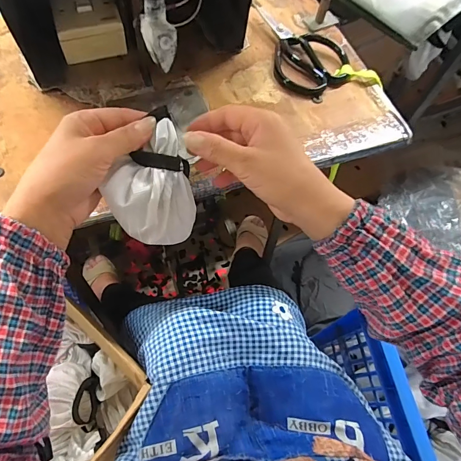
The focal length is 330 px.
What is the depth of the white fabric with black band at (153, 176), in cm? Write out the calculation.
Endpoints: (163, 105), (162, 246)
Physical size ≈ 12.9 cm
Apparent size = √((163 − 162)² + (246 − 105)²) = 141 px
Depth = focal length × physical size ÷ apparent size = 330 × 12.9 ÷ 141 = 30.2 cm
